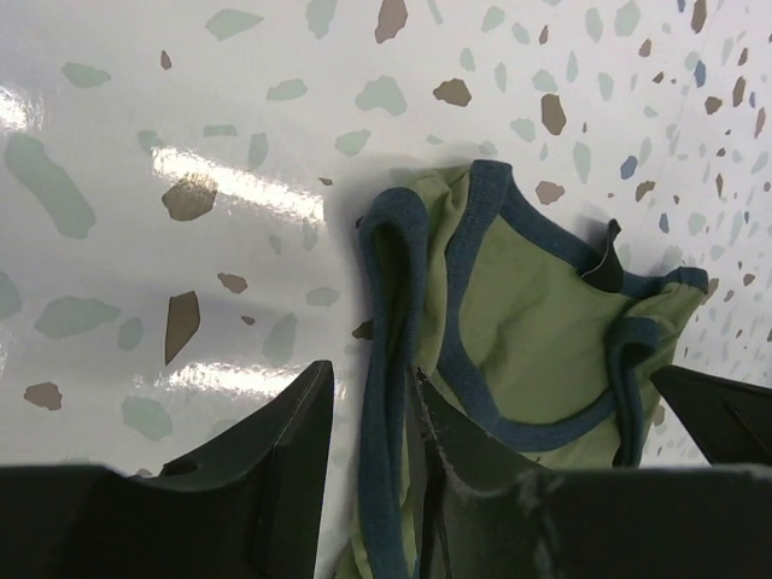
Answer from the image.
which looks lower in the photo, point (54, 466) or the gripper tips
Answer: point (54, 466)
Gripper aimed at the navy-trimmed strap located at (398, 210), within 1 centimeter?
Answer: no
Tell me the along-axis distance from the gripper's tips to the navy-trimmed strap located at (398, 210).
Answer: 5.1 centimeters
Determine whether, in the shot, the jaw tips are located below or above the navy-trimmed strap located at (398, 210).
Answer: below
